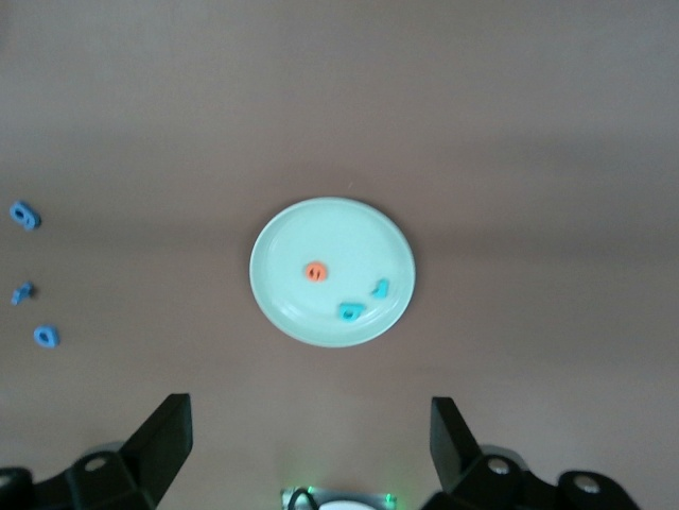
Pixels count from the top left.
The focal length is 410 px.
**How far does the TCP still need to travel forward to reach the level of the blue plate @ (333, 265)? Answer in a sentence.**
The blue plate @ (333, 265) lies ahead of the gripper tips, along the gripper axis, by 350 mm.

